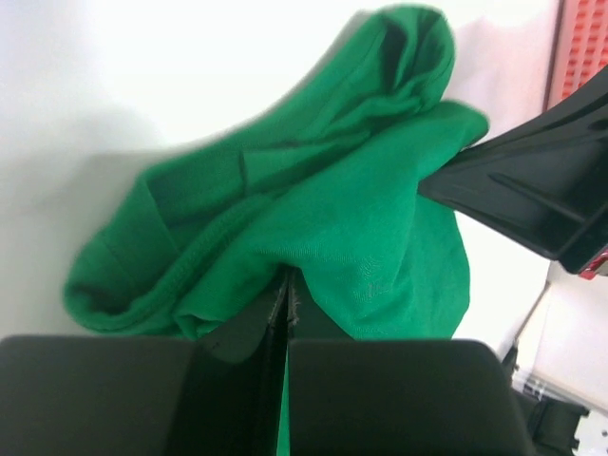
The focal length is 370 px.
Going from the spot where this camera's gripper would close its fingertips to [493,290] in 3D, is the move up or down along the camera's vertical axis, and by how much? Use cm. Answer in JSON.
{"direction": "down", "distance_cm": 5.8}

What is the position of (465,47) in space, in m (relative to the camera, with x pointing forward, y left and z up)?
(0.256, -0.111, 0.127)

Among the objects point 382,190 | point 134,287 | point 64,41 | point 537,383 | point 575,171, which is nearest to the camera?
point 64,41

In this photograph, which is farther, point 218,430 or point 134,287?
point 134,287

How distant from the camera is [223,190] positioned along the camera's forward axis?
5.70 inches

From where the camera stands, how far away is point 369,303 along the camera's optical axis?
16.7cm

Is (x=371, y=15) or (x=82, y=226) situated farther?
(x=371, y=15)

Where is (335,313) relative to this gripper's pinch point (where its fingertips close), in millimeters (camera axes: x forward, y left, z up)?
(11, -20, -18)

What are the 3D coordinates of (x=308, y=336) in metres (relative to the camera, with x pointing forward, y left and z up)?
(0.080, -0.001, -0.023)

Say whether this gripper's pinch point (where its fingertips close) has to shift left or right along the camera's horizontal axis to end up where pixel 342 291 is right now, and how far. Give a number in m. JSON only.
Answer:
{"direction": "right", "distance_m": 0.022}

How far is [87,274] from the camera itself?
0.388 feet

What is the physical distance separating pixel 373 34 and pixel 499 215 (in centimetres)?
11.2

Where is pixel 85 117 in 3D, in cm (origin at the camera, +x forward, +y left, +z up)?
(10.9, 6.5, 3.4)

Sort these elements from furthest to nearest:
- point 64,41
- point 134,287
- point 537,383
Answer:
point 537,383 > point 134,287 > point 64,41

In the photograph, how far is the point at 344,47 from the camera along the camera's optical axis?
0.564 feet

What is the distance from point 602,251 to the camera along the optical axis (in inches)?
6.72

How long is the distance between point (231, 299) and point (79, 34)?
0.306 feet

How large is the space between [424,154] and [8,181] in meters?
0.155

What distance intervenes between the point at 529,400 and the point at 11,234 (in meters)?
0.699

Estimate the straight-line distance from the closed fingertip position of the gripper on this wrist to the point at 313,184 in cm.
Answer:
3.7

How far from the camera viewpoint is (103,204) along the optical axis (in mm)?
119

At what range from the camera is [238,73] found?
0.460ft

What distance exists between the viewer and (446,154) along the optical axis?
18.0 centimetres

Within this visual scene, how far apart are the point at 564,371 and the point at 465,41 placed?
2.862 feet

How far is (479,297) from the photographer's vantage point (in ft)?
1.429

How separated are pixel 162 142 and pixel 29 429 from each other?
0.111 metres

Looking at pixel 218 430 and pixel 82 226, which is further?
pixel 82 226
